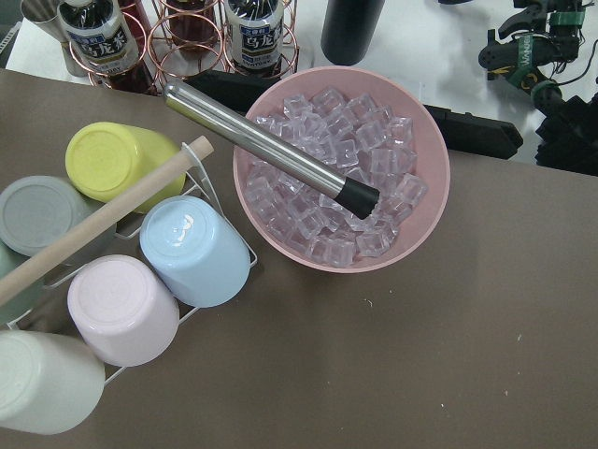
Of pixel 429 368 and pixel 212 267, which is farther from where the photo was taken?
pixel 429 368

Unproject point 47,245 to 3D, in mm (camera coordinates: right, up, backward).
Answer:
(-174, -13, -300)

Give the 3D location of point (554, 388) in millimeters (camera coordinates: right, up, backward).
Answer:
(269, -171, -457)

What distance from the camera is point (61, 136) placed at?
0.480 metres

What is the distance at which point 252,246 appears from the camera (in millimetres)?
467

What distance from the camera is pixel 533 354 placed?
0.464 m

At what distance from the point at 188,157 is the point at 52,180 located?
0.318 ft

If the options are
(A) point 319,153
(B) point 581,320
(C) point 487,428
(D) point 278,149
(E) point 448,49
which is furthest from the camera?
(E) point 448,49

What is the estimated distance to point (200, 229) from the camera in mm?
304

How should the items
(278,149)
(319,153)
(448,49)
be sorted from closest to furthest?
(278,149)
(319,153)
(448,49)

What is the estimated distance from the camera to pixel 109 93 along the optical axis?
49.7 centimetres

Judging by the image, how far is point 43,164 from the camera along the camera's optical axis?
1.548ft

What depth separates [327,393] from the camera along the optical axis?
1.440 feet

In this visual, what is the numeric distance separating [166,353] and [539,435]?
1.281 ft

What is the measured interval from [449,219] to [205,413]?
13.07 inches

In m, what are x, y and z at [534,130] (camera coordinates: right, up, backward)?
(0.349, 0.143, -0.644)

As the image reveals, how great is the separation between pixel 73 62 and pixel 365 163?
427 mm

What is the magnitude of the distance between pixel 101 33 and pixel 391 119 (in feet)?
0.995

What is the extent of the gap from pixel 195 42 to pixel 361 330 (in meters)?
0.425

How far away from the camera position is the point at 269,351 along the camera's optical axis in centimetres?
44.4

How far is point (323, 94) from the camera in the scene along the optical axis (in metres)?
0.439

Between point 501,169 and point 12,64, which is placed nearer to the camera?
point 501,169
